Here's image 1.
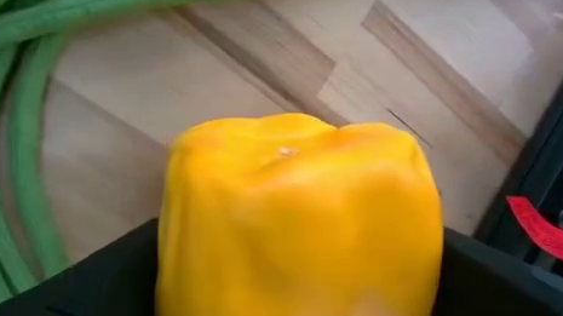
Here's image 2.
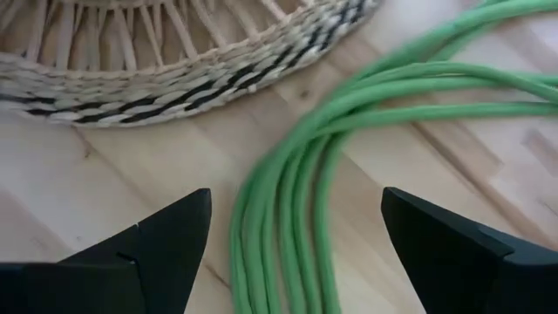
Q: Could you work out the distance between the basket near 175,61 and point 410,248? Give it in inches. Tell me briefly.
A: Close to 6 in.
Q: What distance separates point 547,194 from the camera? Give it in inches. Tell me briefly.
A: Around 6 in.
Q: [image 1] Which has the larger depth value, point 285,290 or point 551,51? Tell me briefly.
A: Point 551,51, it's more distant.
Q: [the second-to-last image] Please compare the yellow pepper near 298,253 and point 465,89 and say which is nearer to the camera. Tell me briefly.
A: It's the yellow pepper near 298,253.
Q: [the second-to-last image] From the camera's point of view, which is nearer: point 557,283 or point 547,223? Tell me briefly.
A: The nearer one is point 557,283.
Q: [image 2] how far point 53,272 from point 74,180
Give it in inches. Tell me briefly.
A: Roughly 5 in.
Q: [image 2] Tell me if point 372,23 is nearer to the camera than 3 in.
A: No.
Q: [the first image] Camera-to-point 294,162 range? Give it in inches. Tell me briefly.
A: Maybe 3 in.
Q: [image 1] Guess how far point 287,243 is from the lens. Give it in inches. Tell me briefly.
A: About 3 in.
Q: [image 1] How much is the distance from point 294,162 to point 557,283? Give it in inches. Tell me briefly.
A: My estimate is 2 in.
